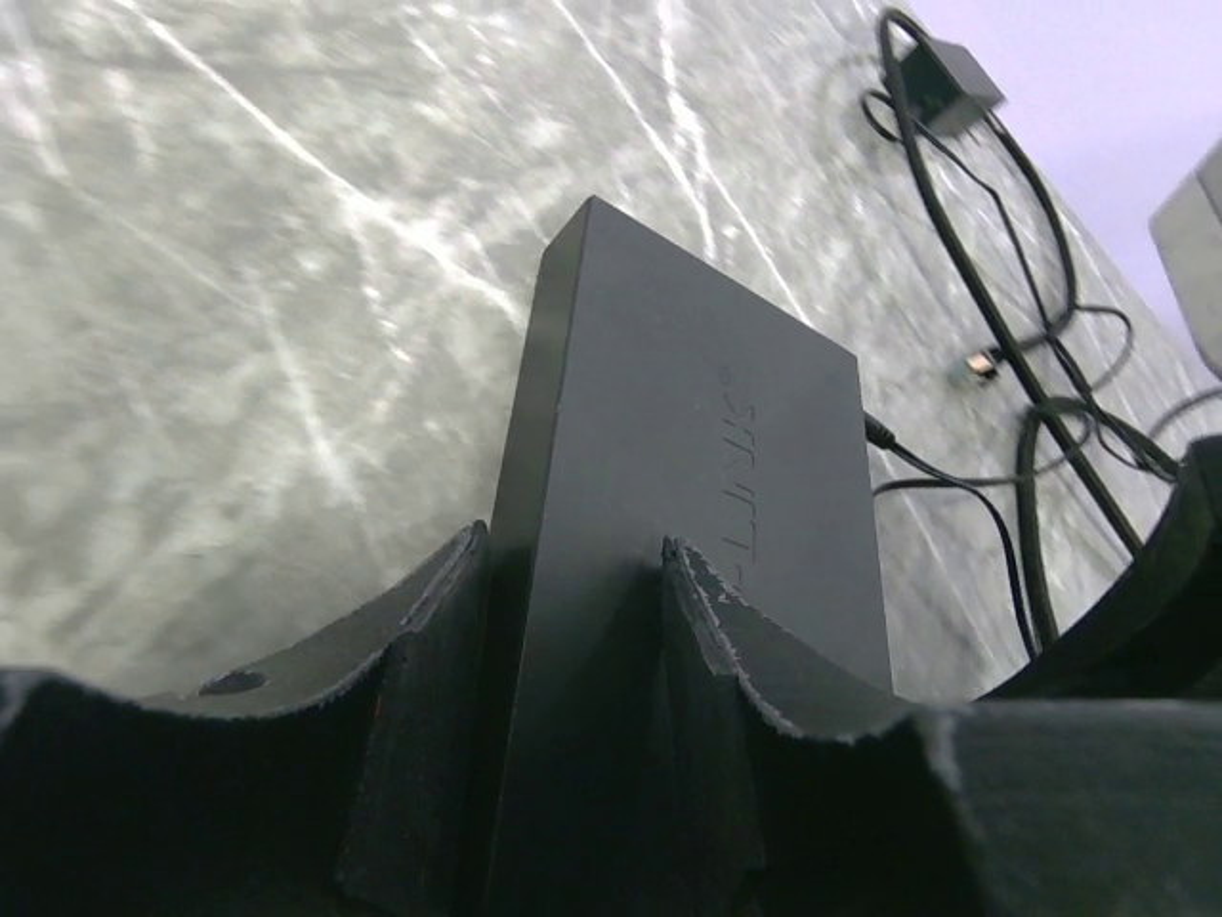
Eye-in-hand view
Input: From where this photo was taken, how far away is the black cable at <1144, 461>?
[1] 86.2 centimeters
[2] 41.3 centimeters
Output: [2]
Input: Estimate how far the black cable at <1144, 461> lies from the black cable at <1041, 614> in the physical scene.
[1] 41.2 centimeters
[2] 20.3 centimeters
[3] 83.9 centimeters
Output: [2]
